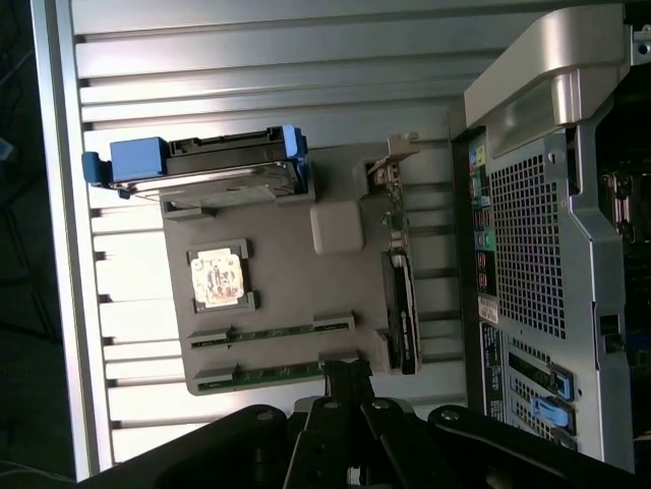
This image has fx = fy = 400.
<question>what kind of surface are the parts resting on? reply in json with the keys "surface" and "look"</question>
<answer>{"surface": "ridged metal table", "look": "silver, with long parallel grooves"}</answer>
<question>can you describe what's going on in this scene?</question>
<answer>a black gripper reaches in from the bottom over a grey holder with computer parts slotted into it, including a drive in a blue-ended caddy, a processor chip, green memory sticks and an expansion card. the holder sits on a ridged silver metal surface. a silver desktop computer case is on the right, with its vents and rear ports in view.</answer>
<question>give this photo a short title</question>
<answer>computer parts on a grey tray</answer>
<question>distance camera the ram stick @ <270, 334>
Answer in meters.</question>
<answer>0.350</answer>
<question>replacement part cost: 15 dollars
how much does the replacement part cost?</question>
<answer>the replacement part costs 15 dollars.</answer>
<question>Which of these two is further from the camera: pixel <519, 227>, pixel <93, 201>?</question>
<answer>pixel <93, 201></answer>
